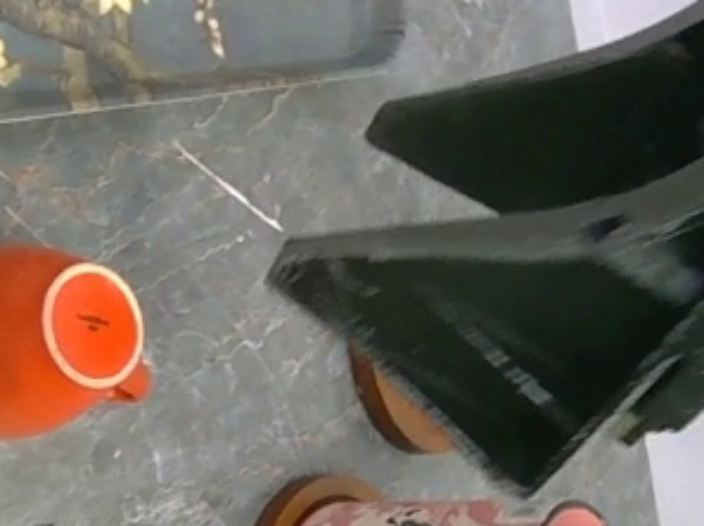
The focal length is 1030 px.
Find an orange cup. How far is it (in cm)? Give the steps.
Position in the image: (27, 316)
Edge pixels: (2, 246), (48, 430)
Span in the image = √((48 - 2)² + (430 - 246)²) = 190 px
Actual span ≈ 5.9 cm
Depth = focal length × actual span / span in the image = 1030 × 5.9 / 190 = 32.0 cm
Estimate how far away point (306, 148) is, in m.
0.475
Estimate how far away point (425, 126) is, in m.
0.296
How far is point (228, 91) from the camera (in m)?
0.413
